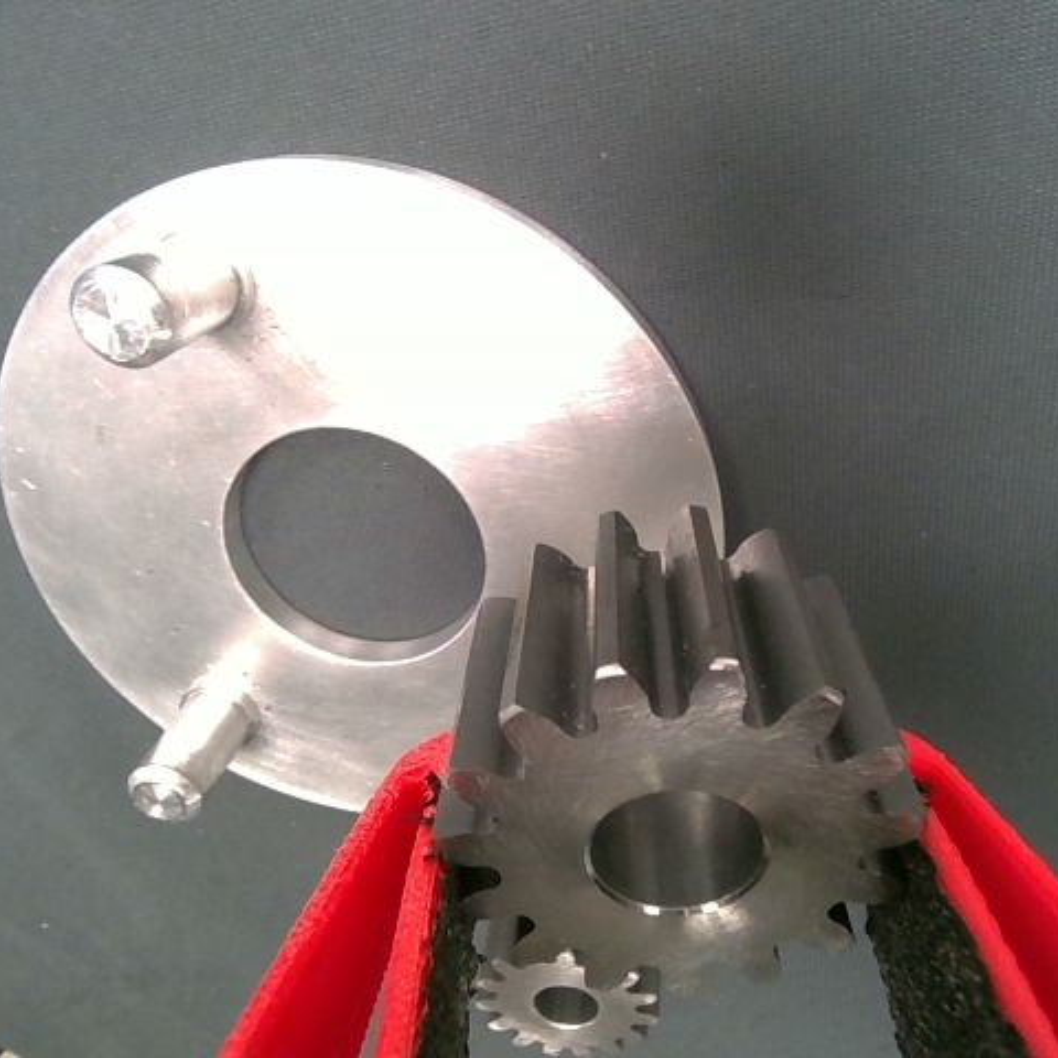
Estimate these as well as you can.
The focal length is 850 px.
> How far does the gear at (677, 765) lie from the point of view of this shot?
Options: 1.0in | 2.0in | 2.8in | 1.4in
2.8in
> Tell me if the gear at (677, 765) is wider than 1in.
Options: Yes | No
Yes
